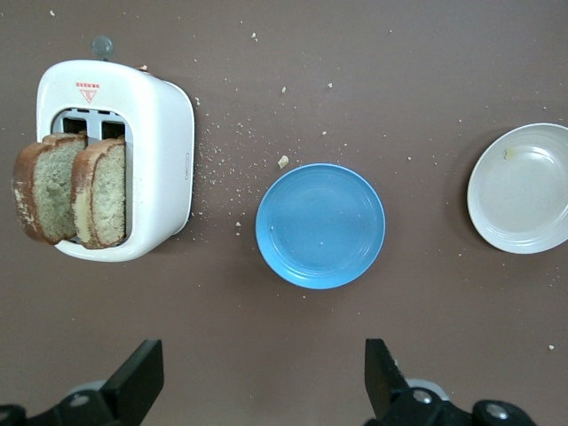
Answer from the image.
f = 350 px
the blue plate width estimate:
197 mm.
